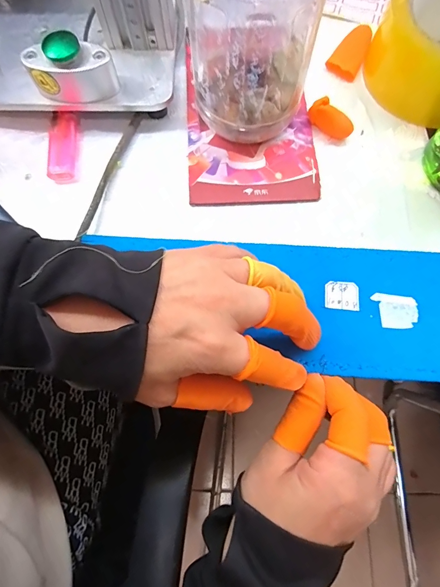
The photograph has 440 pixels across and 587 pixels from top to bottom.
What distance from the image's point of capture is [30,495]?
28.1cm

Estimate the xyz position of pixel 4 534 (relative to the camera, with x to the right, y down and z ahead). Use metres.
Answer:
(-0.160, 0.179, 0.253)

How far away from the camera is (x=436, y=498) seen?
0.792m

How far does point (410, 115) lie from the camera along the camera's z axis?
263 mm

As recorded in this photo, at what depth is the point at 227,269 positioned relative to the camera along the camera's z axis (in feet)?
0.548

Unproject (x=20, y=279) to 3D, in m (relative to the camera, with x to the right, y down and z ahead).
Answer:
(-0.082, -0.006, 0.141)

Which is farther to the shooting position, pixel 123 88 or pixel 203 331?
pixel 123 88

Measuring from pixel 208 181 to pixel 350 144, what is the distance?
4.36 inches

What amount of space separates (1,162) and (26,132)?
0.030 metres

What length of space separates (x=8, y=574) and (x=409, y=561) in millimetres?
790

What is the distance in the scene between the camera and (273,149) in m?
0.252

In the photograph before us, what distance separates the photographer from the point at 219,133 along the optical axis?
25.5cm

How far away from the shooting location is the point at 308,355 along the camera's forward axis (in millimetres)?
198

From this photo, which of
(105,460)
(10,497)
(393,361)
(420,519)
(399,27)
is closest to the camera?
(393,361)

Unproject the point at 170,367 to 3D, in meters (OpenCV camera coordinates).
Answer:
(-0.022, 0.033, 0.151)

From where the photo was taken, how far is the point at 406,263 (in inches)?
8.42

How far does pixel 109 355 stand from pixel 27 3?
307 millimetres

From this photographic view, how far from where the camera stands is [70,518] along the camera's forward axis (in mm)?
319

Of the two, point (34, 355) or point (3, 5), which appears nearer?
point (34, 355)

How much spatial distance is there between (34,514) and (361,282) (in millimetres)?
313

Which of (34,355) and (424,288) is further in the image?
(424,288)

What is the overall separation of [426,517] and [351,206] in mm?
875

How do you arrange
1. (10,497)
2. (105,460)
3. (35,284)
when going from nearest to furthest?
(35,284) < (10,497) < (105,460)
